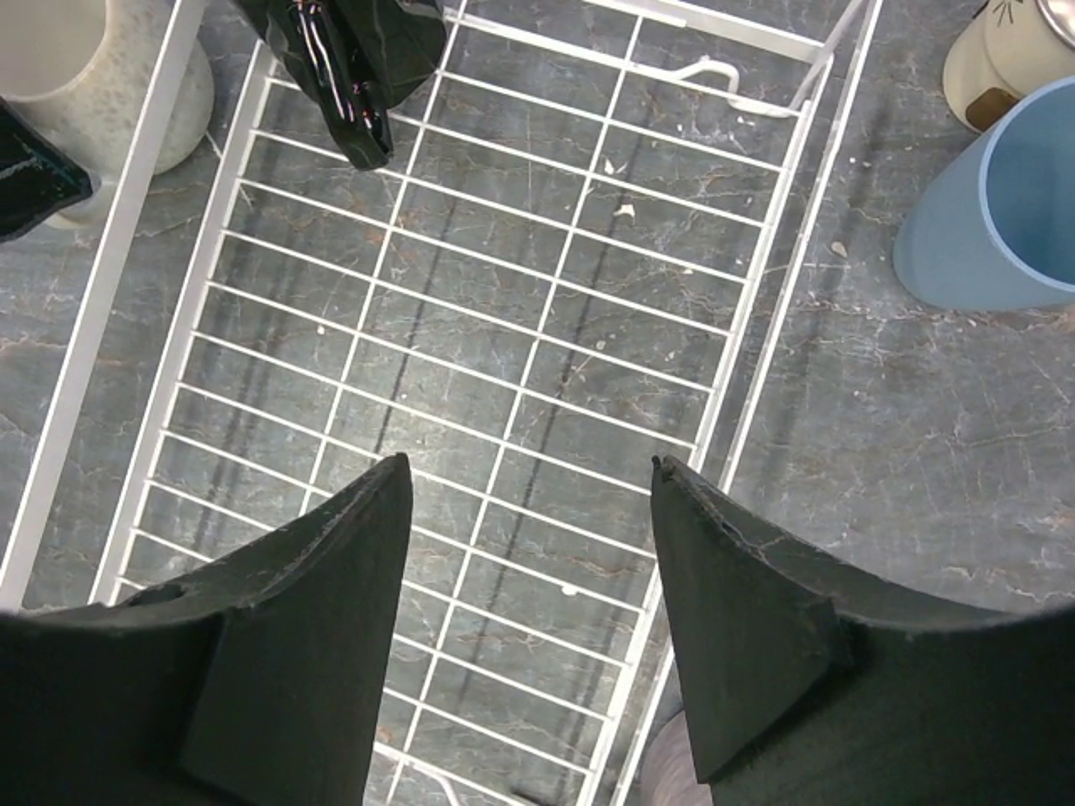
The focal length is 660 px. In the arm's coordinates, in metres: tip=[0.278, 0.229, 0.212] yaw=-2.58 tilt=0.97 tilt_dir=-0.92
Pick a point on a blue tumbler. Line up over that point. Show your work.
Blue tumbler: at (986, 242)
Spot straight below the gripper: (576, 463)
Offset right in the picture: about 0.153 m
Offset up in the picture: about 0.082 m
Picture right, in the arm's axes = (cos(yaw), sin(yaw)) = (cos(-2.58), sin(-2.58)) = (-0.846, -0.533)
Picture up, in the arm's axes = (-sin(yaw), cos(yaw)) = (0.533, -0.846)
Move = offset right * picture right + offset up * picture up = 0.153 * (-0.846, -0.533) + 0.082 * (0.533, -0.846) = (-0.086, -0.151) m
Target = tip + move = (0.278, 0.229) + (-0.086, -0.151) = (0.192, 0.078) m
Distance to move = sqrt((-0.086)^2 + (-0.151)^2) = 0.174 m
Lined up already (within 0.02 m)? 0.174 >= 0.02, so no
